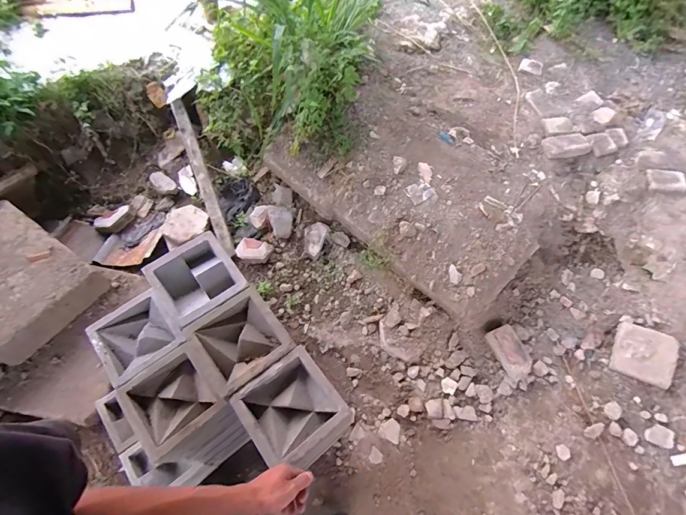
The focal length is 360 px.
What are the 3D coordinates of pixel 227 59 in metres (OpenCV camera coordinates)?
(-0.523, -0.899, 1.616)

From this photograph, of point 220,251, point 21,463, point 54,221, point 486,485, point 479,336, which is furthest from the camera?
point 54,221

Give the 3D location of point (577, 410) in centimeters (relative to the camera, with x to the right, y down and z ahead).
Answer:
(90.4, 59.1, 137.5)

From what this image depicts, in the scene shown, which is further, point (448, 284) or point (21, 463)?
point (448, 284)

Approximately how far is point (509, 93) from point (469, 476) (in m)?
1.750

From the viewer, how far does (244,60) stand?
1582 mm

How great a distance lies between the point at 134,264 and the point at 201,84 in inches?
32.74

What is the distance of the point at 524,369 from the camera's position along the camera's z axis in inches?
54.54

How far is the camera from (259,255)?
1578mm

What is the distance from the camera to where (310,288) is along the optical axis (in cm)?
159.2

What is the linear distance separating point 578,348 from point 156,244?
6.009 feet

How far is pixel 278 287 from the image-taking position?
1.586 m

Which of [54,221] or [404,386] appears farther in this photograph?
[54,221]

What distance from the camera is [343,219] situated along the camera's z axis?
1536 millimetres

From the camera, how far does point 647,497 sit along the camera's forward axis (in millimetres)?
1227

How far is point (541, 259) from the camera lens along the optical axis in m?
1.563

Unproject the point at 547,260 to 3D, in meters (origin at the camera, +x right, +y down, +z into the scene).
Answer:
(0.896, 0.014, 1.564)

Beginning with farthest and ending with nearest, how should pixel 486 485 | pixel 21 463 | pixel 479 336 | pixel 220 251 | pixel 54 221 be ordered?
pixel 54 221 → pixel 479 336 → pixel 486 485 → pixel 220 251 → pixel 21 463

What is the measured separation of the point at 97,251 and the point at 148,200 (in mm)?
313

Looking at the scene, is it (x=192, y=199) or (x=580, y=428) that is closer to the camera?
(x=580, y=428)

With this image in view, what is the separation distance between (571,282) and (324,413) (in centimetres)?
131.0

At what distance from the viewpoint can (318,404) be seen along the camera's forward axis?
79.8cm

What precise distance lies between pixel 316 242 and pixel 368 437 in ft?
2.695
